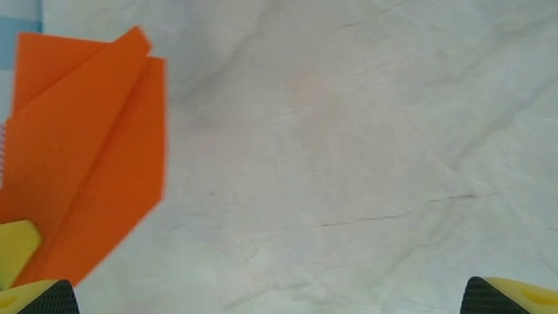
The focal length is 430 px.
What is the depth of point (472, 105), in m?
0.216
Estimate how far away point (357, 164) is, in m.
0.266
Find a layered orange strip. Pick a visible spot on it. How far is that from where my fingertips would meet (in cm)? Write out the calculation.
Where the fingertips would meet: pixel (268, 301), depth ≈ 9.3 cm
Layered orange strip: pixel (85, 136), depth ≈ 25.4 cm
Forward = object depth - fingertip depth = 25.4 - 9.3 = 16.1 cm
Right of the fingertips ≈ -10.7 cm
Down from the fingertips ≈ -3.8 cm
Straight-line distance = sqrt(forward^2 + right^2 + down^2) = sqrt(16.1^2 + (-10.7)^2 + (-3.8)^2) = 19.7 cm
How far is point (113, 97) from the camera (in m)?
0.263
